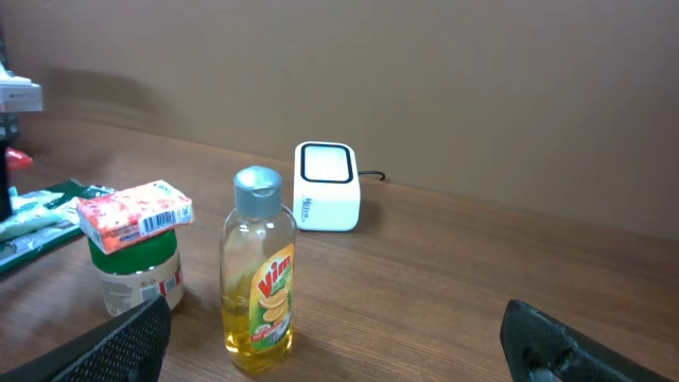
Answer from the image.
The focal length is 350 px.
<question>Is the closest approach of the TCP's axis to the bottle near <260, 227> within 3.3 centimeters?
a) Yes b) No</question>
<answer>b) No</answer>
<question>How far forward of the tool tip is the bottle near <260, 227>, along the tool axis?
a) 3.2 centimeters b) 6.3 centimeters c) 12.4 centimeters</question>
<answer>c) 12.4 centimeters</answer>
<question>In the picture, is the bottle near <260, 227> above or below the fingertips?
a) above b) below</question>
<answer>a) above</answer>
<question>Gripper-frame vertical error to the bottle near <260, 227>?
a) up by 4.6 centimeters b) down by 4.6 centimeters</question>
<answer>b) down by 4.6 centimeters</answer>
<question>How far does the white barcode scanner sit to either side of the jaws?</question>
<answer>Left by 1.5 centimeters.</answer>
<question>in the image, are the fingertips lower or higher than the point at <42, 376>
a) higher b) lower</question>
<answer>a) higher</answer>
